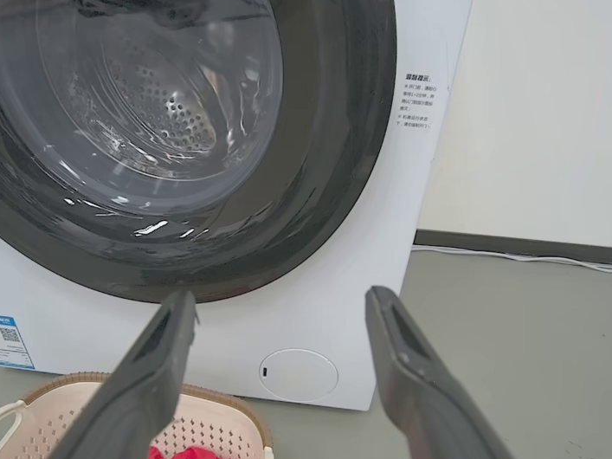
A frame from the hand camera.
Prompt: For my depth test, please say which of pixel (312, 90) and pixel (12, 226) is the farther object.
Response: That's pixel (12, 226).

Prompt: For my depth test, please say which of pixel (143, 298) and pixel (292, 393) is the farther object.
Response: That's pixel (292, 393).

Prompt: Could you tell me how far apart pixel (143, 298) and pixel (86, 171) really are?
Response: Straight line: 16.3 cm.

